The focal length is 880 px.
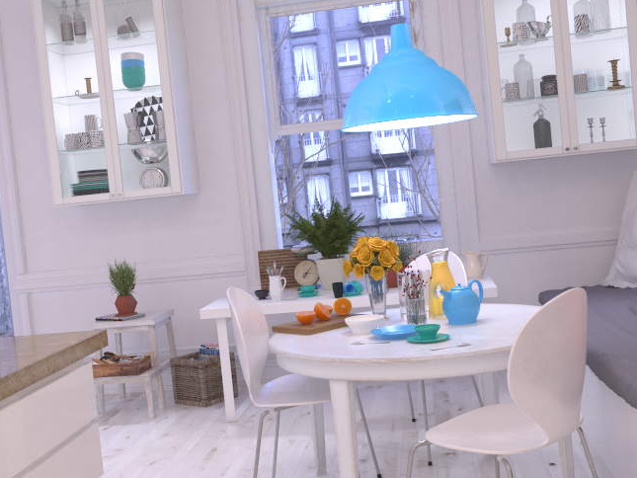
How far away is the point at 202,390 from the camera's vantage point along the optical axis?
5018mm

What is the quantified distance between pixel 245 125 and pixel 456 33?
140cm

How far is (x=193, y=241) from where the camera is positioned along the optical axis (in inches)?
219

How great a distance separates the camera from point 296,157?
28.9ft

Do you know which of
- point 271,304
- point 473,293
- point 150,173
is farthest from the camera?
point 150,173

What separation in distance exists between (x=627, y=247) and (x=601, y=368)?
2.02 metres

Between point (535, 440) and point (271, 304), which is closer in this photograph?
point (535, 440)

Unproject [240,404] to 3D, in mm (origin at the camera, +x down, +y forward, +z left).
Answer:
(950, 5020, 449)

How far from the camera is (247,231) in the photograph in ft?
18.1

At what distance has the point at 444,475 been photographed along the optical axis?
351cm

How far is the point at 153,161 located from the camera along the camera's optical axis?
5154 millimetres

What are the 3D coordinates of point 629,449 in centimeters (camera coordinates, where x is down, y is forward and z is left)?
(71, 301, -104)

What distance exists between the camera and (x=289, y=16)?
5.55 metres

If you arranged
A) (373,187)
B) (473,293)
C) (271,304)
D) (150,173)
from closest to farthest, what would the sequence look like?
(473,293) < (271,304) < (150,173) < (373,187)

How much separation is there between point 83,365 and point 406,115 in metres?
1.66

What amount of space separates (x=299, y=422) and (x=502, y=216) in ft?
5.92

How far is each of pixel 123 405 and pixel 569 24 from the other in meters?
3.37

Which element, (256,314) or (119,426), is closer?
(256,314)

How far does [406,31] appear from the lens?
358 centimetres

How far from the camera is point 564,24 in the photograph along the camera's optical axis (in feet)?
15.9

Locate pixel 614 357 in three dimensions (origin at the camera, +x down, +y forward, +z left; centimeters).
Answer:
(42, 316, -105)

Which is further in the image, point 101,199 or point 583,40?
point 101,199

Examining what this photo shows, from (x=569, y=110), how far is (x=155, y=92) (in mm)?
2351
